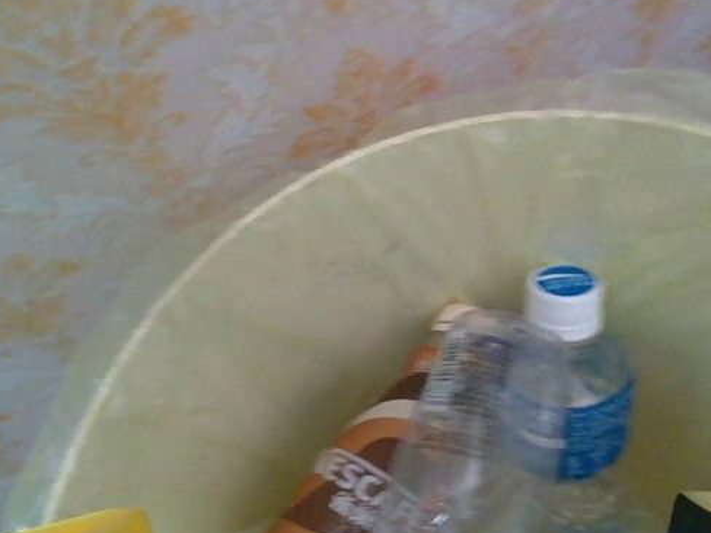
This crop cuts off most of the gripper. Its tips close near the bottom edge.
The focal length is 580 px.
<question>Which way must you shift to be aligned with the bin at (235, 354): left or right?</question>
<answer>left</answer>
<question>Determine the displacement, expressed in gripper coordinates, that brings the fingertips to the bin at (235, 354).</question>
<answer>5.8 cm left, 2.4 cm down, 9.5 cm forward</answer>
